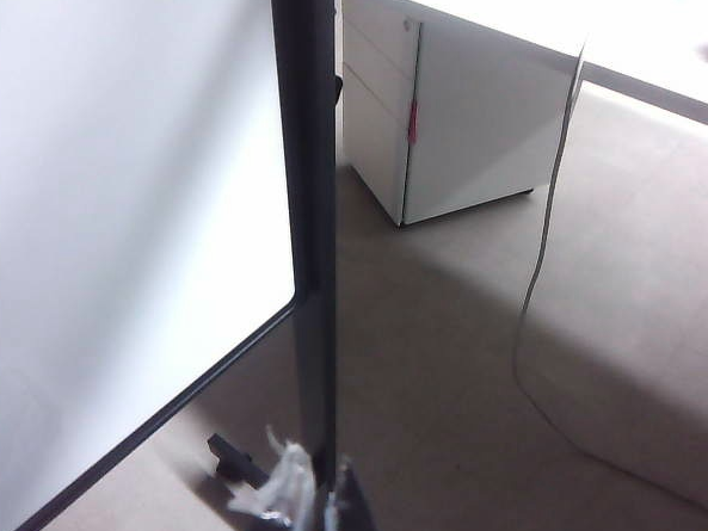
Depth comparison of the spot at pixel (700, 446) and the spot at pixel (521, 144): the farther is the spot at pixel (521, 144).
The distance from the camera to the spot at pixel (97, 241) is 28 centimeters.
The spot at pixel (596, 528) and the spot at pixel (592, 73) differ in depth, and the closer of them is the spot at pixel (592, 73).
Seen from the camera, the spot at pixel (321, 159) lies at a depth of 39 centimeters.
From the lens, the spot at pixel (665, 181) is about 173 centimeters away.
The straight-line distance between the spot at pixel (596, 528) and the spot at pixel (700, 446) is 30 centimeters.
